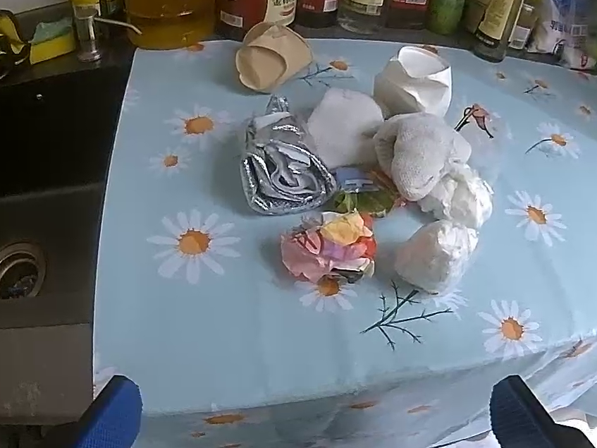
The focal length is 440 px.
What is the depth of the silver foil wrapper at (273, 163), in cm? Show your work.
True size ≈ 5.8 cm
Opposite edges: (242, 182), (311, 142)
Size in the image = √((311 − 242)² + (182 − 142)²) = 80 px
Depth = focal length × true size ÷ size in the image = 440 × 5.8 ÷ 80 = 31.9 cm
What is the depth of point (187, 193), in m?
0.334
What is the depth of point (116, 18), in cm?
43.8
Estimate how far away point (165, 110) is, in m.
0.388
